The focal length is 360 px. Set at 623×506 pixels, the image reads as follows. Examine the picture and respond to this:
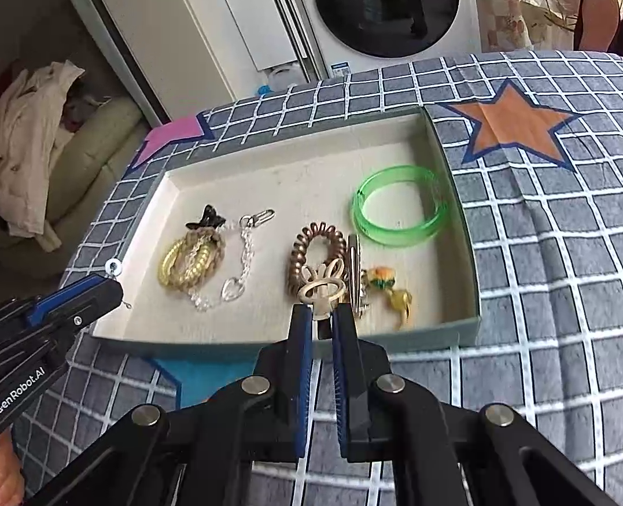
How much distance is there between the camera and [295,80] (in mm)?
1270

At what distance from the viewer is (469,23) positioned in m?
0.974

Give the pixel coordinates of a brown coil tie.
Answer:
(314,248)

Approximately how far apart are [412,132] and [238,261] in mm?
196

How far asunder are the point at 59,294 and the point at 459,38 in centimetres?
134.4

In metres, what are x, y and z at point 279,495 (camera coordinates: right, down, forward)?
(-0.019, 0.143, 0.173)

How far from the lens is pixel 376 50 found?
110.8 cm

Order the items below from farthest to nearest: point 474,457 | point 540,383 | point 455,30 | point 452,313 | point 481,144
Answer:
point 455,30 → point 481,144 → point 452,313 → point 540,383 → point 474,457

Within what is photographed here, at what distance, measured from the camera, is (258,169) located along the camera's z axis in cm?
35.8

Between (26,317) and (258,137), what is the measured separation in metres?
0.326

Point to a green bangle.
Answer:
(401, 207)

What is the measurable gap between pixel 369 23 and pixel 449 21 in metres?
0.284

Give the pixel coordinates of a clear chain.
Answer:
(238,283)

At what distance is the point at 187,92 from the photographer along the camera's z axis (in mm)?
1021

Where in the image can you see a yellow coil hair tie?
(181,265)

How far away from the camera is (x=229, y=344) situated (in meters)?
0.207

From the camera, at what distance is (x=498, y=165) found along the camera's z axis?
264 millimetres

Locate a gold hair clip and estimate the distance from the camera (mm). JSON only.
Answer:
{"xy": [323, 288], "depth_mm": 244}

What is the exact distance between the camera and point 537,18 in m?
0.640

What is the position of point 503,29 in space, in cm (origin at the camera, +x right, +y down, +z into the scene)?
(71.6, -81.6, 98.6)

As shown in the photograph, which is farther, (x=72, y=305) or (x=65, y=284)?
(x=65, y=284)

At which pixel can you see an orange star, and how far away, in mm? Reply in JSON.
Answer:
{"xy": [513, 126], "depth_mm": 287}

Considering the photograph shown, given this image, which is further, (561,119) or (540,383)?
(561,119)
